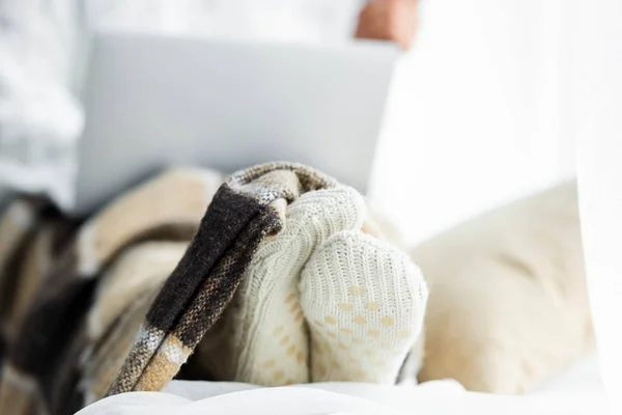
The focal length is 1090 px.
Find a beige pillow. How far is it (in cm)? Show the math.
Position in the image: (507, 296)
Edge pixels: (468, 387), (563, 184)
Size in pixels = sqrt((563 - 468)**2 + (387 - 184)**2) = 224 px
Actual size ~ 28.6 cm
Depth = focal length * actual size / size in pixels = 1090 * 28.6 / 224 = 139.2 cm
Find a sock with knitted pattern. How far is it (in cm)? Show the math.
Position in the image: (361, 308)
Edge pixels: (361, 232), (361, 381)
Size in pixels = 381 - 232 = 149 px
Actual size ~ 14.6 cm
Depth = focal length * actual size / size in pixels = 1090 * 14.6 / 149 = 106.8 cm
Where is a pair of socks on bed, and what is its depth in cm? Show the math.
Position in the image: (320, 300)
Edge pixels: (219, 377), (391, 246)
Size in pixels = sqrt((391 - 219)**2 + (377 - 246)**2) = 216 px
Actual size ~ 21.7 cm
Depth = focal length * actual size / size in pixels = 1090 * 21.7 / 216 = 109.5 cm
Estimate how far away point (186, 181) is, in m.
1.838
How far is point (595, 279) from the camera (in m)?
1.055
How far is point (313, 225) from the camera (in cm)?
107.0
